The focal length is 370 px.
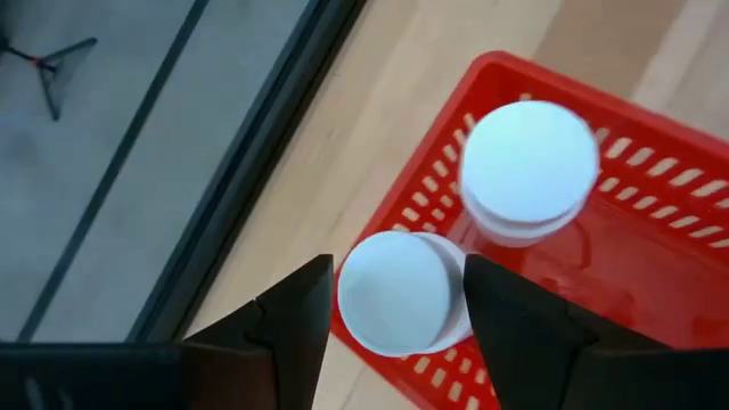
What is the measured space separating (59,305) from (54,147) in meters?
0.70

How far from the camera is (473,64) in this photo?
4.65 inches

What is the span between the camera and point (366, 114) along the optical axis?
0.19 meters

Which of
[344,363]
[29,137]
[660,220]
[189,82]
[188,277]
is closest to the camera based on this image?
[660,220]

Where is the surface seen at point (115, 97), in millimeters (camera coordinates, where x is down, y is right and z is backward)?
(-470, -1062, -1536)

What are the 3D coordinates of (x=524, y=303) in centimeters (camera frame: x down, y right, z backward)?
(1.9, 3.2, -7.5)

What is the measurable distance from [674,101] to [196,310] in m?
0.25

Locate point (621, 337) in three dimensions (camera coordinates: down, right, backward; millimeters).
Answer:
(21, 42, -61)

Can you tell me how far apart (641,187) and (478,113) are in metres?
0.06

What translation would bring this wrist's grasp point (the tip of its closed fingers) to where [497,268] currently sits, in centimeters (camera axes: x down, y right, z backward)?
(-0.4, 2.3, 1.5)

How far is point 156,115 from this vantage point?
1422 mm

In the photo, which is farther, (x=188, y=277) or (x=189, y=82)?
(x=189, y=82)

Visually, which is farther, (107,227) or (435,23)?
(107,227)

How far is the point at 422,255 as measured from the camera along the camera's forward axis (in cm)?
9.6

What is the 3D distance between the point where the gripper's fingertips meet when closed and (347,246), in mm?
79

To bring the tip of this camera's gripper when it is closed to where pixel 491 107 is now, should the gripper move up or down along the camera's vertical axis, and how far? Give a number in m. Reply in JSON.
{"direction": "up", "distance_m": 0.054}

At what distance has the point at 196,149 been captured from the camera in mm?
1325

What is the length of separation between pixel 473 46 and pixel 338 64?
72 millimetres

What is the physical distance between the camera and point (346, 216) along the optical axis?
18.8 cm

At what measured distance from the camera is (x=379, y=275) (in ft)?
0.32

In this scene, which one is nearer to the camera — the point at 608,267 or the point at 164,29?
the point at 608,267

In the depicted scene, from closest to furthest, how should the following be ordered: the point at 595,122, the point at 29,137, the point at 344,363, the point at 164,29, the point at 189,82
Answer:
1. the point at 595,122
2. the point at 344,363
3. the point at 189,82
4. the point at 164,29
5. the point at 29,137

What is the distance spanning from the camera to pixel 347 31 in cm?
20.4

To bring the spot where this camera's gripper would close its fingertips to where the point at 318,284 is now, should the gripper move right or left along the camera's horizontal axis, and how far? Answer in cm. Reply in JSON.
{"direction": "left", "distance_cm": 2.2}

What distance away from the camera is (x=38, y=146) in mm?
1646

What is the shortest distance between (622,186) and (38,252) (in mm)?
2044

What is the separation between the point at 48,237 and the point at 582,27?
1.99m
